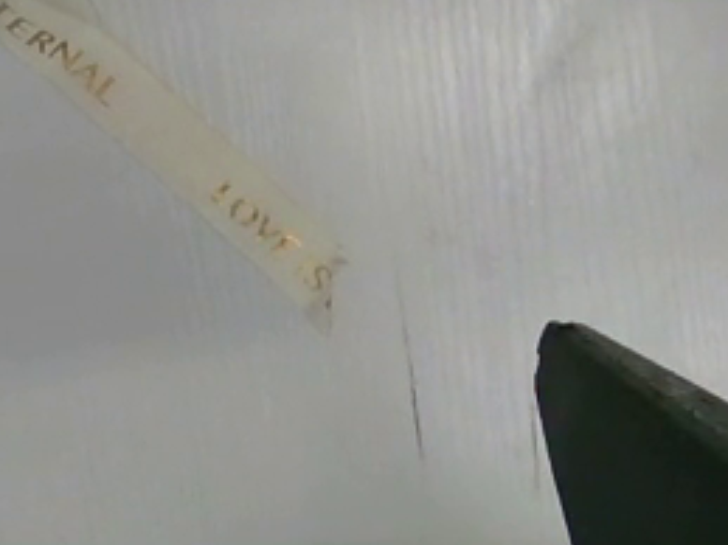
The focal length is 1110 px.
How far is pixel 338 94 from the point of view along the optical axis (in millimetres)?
380

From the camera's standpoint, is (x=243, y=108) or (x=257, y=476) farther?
(x=257, y=476)

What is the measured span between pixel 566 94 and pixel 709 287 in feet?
0.278

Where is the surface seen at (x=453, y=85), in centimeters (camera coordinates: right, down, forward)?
(3.0, -6.2, 38.4)

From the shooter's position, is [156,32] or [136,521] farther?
[136,521]

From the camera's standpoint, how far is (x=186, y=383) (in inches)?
15.48

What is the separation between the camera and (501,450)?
412 mm

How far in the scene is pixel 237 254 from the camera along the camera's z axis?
386mm

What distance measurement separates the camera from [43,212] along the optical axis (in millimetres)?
375

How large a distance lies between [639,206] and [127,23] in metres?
0.183

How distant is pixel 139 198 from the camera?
0.378m

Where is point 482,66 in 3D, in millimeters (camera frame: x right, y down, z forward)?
(39, -69, 384)

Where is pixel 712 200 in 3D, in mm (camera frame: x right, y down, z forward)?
(118, -25, 403)

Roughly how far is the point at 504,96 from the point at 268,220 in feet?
0.291

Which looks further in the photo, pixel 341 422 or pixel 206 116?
pixel 341 422

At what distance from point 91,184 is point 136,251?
0.090 ft

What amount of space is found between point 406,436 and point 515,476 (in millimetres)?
42

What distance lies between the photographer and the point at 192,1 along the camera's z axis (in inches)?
14.47

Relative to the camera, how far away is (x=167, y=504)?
0.401 meters

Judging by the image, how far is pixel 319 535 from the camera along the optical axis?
1.345 ft

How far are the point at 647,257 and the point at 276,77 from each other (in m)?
0.141
